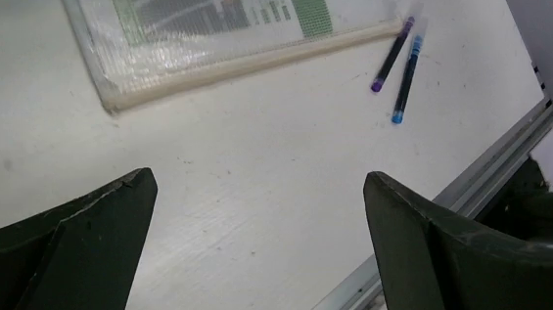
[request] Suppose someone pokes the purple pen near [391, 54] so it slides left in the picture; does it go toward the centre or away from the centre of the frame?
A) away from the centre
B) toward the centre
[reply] B)
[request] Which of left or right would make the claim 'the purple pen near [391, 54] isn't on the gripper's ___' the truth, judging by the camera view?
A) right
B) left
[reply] B)
